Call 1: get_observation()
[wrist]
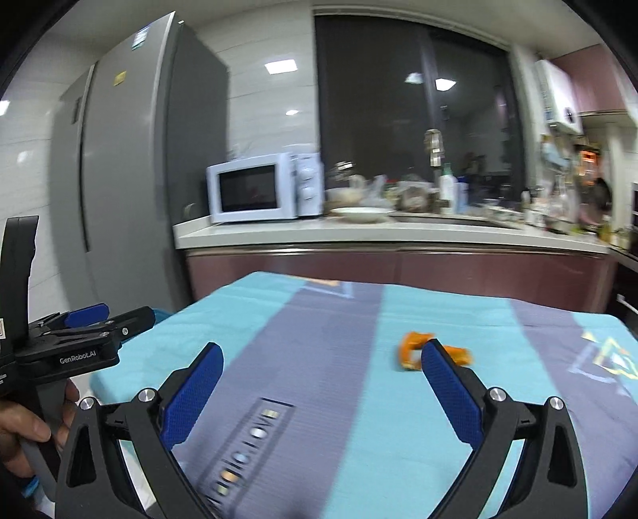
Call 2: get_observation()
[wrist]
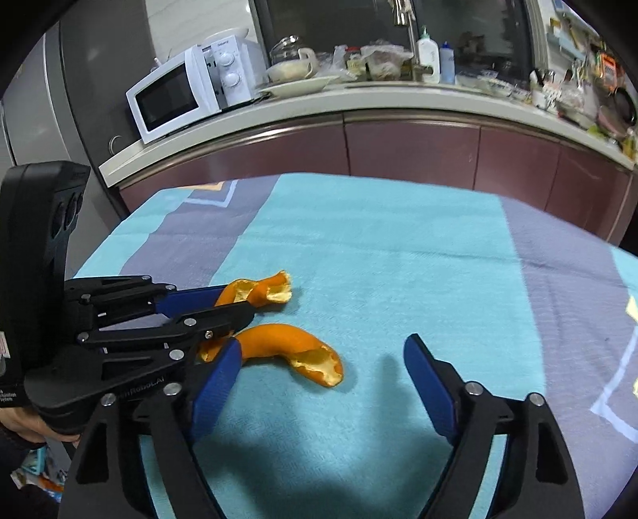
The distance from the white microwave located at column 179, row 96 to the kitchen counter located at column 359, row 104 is 55.9 cm.
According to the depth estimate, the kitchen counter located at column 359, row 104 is 42.9 cm from the camera.
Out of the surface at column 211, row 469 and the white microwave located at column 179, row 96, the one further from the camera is the white microwave located at column 179, row 96.
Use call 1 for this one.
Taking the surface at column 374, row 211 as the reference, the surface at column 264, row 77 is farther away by 18.5 cm.
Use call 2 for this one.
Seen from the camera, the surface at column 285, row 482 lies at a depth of 9.0 cm.
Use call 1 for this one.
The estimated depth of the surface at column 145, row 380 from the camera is 24.3 cm.
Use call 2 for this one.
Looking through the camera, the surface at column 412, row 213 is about 20.9 cm away.
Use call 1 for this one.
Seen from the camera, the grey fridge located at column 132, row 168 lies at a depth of 59.9 cm.
